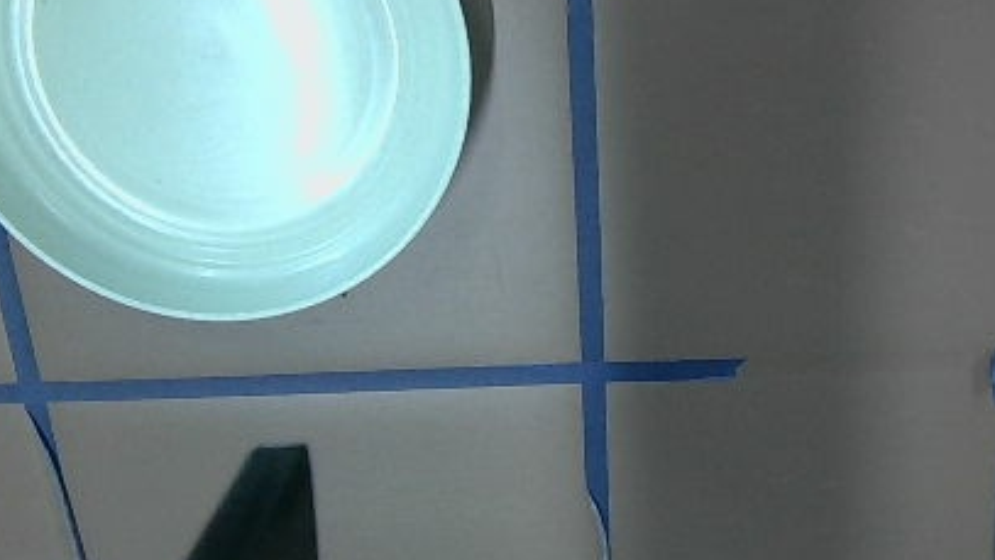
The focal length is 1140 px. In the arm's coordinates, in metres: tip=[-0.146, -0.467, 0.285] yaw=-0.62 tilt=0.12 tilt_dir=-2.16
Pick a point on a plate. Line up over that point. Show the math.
Plate: pixel (191, 30)
Spot straight below the gripper: (614, 50)
Offset right in the picture ≈ -0.156 m
Offset up in the picture ≈ 0.012 m
Picture right, in the arm's axes = (cos(yaw), sin(yaw)) = (cos(-0.62), sin(-0.62)) = (0.814, -0.581)
Picture up, in the arm's axes = (-sin(yaw), cos(yaw)) = (0.581, 0.814)
Move = offset right × picture right + offset up × picture up = -0.156 × (0.814, -0.581) + 0.012 × (0.581, 0.814) = (-0.120, 0.100) m
New position = tip + move = (-0.146, -0.467) + (-0.120, 0.100) = (-0.266, -0.367) m
Distance to move = √((-0.120)² + 0.100²) = 0.156 m
Lined up to begin with (within 0.02 m)? 0.156 ≥ 0.02, so no
